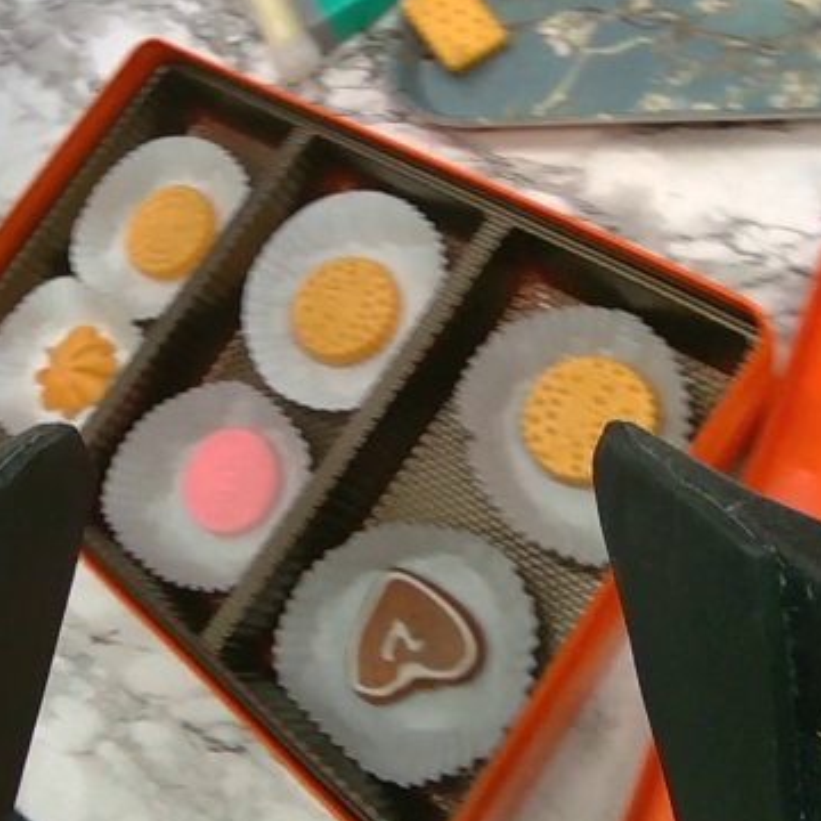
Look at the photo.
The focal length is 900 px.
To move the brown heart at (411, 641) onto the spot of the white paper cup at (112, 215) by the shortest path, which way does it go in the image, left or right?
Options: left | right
left
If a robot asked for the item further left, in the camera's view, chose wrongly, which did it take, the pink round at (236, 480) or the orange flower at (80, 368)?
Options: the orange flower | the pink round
the pink round
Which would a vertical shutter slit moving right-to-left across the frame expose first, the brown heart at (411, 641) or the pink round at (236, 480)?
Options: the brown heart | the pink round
the brown heart
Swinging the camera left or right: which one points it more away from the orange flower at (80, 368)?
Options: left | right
right
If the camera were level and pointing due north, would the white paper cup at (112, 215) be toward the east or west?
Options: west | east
west
